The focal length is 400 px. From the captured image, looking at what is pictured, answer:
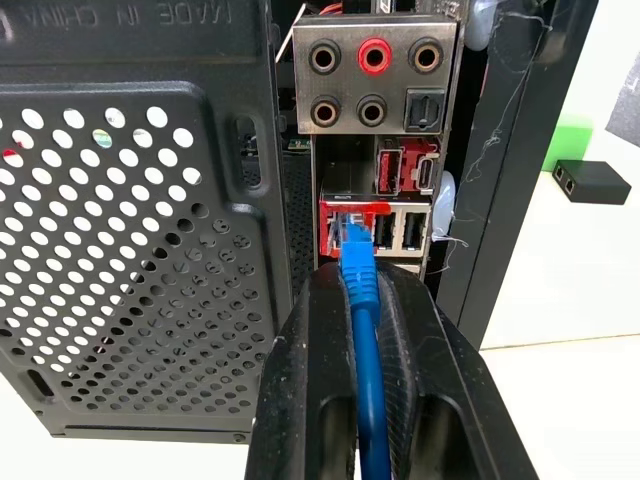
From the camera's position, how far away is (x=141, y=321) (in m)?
0.14

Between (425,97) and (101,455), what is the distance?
208mm

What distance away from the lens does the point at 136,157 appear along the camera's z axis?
0.346 feet

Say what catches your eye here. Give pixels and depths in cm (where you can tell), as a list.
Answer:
- cable (361,329)
- port (333,234): 12.4 cm

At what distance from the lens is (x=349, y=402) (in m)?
0.06

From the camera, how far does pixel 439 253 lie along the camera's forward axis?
12.3 cm

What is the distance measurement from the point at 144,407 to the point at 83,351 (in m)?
0.04

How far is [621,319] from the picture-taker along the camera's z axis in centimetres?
25.0

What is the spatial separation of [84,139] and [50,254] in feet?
0.15

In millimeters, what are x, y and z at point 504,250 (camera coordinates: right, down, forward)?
(56, 3, 116)

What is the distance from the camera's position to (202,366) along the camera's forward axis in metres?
0.16

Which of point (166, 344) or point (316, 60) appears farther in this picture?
point (166, 344)

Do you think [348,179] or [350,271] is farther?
[348,179]

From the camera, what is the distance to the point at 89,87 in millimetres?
95

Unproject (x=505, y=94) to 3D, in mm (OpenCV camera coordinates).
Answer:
(44, -34, 91)

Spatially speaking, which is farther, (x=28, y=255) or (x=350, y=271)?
(x=28, y=255)

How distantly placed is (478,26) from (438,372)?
7.4 cm

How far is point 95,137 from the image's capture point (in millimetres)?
102
